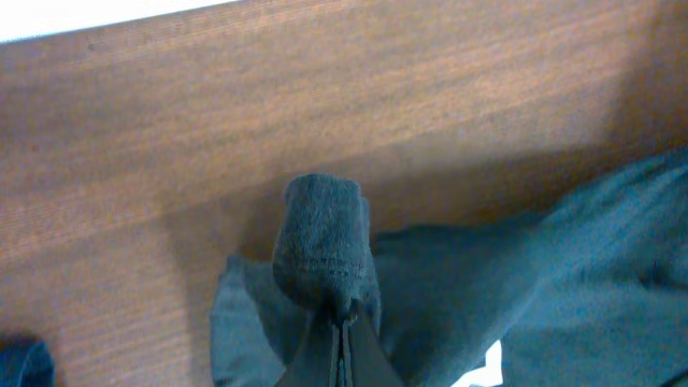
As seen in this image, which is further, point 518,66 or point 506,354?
point 518,66

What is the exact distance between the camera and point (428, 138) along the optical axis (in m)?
0.299

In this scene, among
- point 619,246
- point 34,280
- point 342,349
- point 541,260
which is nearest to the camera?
point 342,349

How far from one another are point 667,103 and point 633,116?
1.82 inches

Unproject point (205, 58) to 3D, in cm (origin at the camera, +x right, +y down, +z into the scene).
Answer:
(-10.8, -10.5, 26.8)

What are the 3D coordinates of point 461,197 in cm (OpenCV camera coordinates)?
(10.0, 0.2, 30.0)

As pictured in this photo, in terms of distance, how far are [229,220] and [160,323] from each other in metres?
0.085

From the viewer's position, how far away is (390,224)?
285mm

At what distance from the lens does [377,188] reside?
285 millimetres

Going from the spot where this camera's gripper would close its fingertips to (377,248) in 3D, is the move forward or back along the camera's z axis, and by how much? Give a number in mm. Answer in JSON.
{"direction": "forward", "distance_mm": 183}

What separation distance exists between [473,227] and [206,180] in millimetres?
219

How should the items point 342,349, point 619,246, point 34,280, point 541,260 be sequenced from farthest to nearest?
point 619,246 → point 541,260 → point 34,280 → point 342,349

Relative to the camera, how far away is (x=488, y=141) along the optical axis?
1.018ft

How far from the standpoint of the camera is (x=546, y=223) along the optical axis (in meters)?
0.300

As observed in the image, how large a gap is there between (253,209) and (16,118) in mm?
172

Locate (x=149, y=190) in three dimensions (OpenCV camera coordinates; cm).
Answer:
(-14.2, -0.3, 25.1)

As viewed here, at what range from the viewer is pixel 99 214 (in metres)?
0.243

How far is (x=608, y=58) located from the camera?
0.347 m

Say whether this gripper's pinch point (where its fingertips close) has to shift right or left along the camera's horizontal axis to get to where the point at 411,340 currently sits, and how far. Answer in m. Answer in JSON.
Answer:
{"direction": "right", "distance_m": 0.048}

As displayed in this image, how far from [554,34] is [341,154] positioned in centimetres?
24.6

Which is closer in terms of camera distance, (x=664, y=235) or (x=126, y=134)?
(x=126, y=134)

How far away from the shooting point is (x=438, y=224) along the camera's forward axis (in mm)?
293

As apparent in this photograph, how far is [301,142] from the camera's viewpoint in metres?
0.277

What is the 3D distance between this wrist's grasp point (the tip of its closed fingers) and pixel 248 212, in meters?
0.184

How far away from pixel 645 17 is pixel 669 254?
0.245 meters

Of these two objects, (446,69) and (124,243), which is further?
(446,69)

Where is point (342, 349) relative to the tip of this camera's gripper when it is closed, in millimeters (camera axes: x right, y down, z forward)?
(0, -2, -24)
